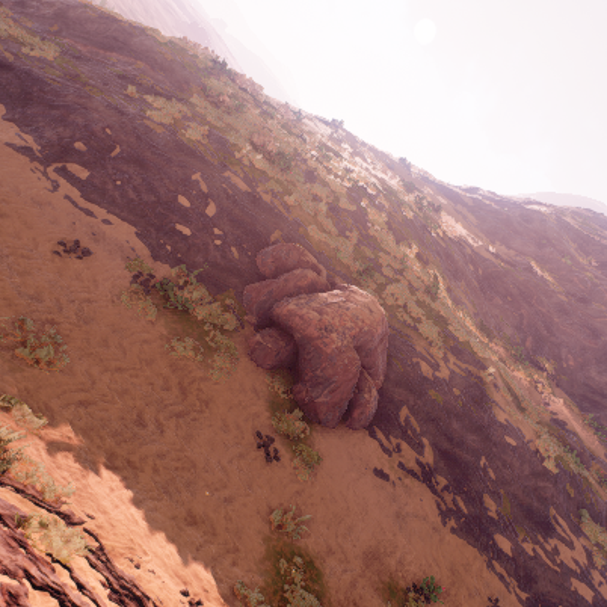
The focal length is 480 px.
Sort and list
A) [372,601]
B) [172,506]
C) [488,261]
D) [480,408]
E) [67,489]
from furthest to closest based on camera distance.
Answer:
[488,261]
[480,408]
[372,601]
[172,506]
[67,489]

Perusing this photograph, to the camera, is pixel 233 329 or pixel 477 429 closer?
pixel 233 329

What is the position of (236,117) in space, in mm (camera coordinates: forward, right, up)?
(20667, -2686, 7593)

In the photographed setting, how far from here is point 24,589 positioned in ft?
11.1

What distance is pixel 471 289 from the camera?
25.5 meters

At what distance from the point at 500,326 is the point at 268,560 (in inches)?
821

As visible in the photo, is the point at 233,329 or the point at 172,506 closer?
the point at 172,506

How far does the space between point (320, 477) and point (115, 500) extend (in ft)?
17.0

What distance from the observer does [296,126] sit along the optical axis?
24391mm

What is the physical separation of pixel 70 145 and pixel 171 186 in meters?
2.80

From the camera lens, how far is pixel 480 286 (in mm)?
26406

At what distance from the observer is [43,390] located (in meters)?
7.22

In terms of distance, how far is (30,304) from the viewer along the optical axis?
28.9 ft

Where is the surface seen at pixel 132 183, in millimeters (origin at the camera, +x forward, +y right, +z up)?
(14039, -4724, 3299)

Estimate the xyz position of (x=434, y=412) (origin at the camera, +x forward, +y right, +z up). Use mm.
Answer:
(14403, 4032, -3367)

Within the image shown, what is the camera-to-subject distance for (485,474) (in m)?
13.9

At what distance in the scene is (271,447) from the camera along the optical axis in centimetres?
1008

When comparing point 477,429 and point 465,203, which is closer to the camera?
point 477,429

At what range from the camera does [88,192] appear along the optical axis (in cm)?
1313

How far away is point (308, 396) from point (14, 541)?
8.19 m

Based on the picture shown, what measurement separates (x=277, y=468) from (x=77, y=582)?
19.5 ft

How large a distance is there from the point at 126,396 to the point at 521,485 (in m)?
12.3

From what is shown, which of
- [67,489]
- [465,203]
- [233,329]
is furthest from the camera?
[465,203]
